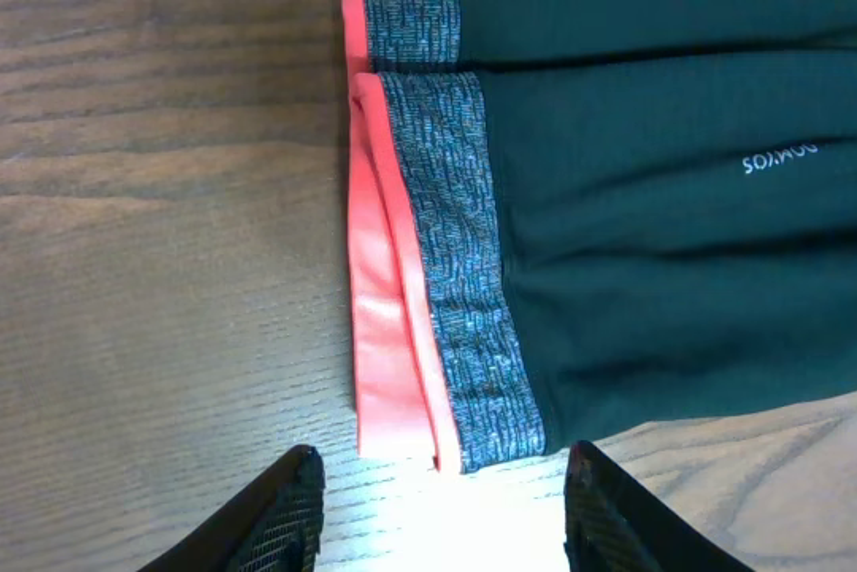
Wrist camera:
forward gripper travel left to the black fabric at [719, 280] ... 14 centimetres.
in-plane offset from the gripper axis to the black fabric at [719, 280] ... Right 13 centimetres; down 3 centimetres.
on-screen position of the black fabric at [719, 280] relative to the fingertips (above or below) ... Above.
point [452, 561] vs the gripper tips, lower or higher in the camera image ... Lower.
